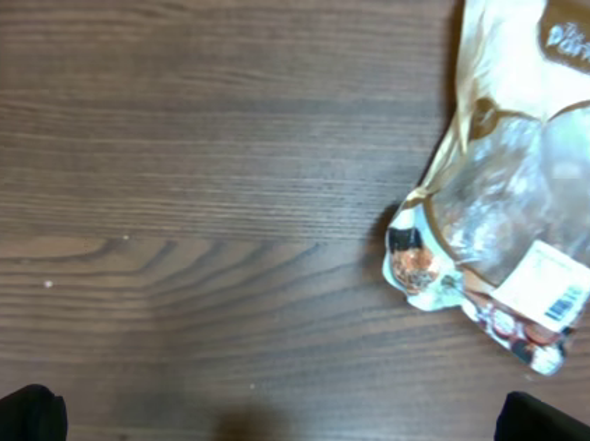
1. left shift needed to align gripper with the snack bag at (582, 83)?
No.
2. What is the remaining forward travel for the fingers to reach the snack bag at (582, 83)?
19.8 centimetres.
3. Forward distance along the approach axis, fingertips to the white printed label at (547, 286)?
14.2 centimetres.
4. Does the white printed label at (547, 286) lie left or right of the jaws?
Right.
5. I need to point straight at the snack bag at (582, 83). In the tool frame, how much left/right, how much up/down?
Right 17.2 centimetres; up 4.7 centimetres.
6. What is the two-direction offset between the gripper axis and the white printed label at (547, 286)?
Right 14.8 centimetres; down 5.3 centimetres.
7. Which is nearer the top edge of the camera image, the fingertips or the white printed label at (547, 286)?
The white printed label at (547, 286).
